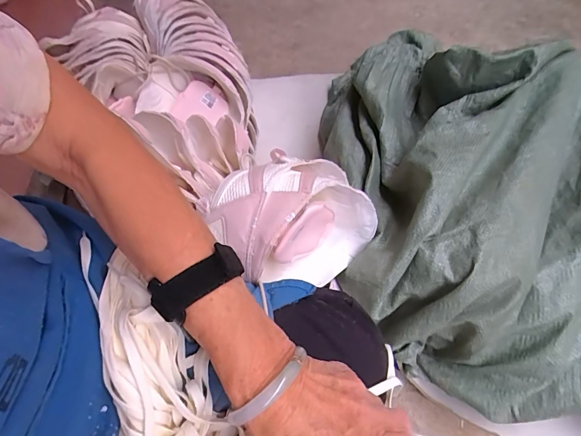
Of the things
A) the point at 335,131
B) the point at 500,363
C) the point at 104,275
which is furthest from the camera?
the point at 335,131

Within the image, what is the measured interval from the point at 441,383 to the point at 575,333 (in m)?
0.195

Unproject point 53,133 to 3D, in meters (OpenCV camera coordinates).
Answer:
(-0.146, -0.052, 0.226)

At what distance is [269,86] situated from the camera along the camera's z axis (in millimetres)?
981

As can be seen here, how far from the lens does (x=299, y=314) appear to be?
1.164 ft

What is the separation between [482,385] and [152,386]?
480mm

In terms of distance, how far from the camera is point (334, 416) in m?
0.236

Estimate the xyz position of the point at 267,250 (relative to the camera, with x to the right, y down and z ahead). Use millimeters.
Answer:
(-23, 31, 357)

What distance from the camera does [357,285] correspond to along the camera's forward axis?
0.522 meters

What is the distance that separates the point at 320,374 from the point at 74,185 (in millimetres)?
218

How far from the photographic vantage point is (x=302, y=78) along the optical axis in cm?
96.3

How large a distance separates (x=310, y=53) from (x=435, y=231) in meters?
0.759

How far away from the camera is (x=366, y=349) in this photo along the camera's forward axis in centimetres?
34.7

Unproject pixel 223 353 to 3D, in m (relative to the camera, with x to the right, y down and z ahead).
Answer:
(-0.042, 0.086, 0.231)

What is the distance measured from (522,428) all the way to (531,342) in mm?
211

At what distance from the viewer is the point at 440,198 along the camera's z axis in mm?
491

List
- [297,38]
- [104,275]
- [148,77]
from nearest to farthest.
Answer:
[104,275] → [148,77] → [297,38]

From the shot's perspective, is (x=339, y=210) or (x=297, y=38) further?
(x=297, y=38)

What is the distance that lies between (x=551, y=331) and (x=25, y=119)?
609 mm

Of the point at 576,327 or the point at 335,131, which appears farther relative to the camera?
the point at 335,131

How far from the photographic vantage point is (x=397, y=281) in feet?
1.605

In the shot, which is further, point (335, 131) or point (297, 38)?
point (297, 38)

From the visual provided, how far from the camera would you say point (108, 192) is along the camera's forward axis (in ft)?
0.787
